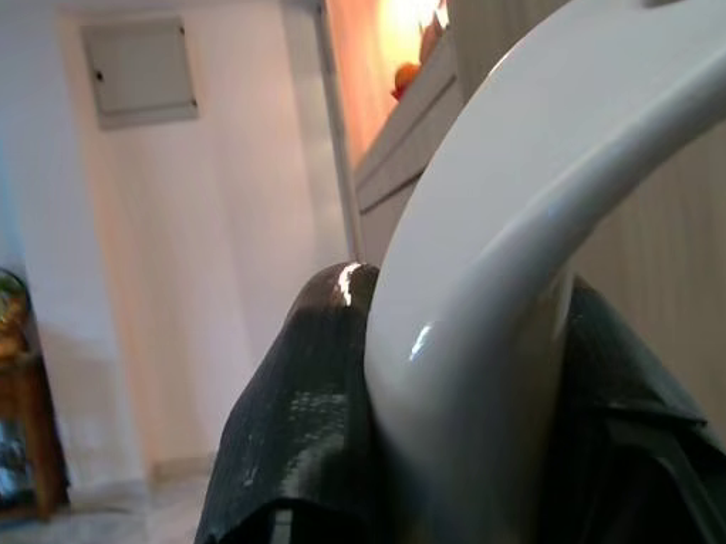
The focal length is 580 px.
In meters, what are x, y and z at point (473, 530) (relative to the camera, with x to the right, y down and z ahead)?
(0.012, 0.029, 0.063)

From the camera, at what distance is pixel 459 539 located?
0.064 m

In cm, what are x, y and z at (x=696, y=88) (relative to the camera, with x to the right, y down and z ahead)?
(3.1, -1.7, 5.4)

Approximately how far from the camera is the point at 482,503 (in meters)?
0.061

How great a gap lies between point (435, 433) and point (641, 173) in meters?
0.034

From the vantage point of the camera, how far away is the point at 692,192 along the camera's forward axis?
0.827 m

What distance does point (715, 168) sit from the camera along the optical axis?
0.828 m

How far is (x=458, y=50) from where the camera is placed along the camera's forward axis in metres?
0.771

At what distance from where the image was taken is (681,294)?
2.741 feet

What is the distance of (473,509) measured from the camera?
2.43 inches

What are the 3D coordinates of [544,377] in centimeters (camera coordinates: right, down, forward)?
(1.8, 1.1, 5.7)

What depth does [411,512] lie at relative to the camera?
2.46 inches

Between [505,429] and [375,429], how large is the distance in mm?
13

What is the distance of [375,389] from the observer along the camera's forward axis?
0.060 meters
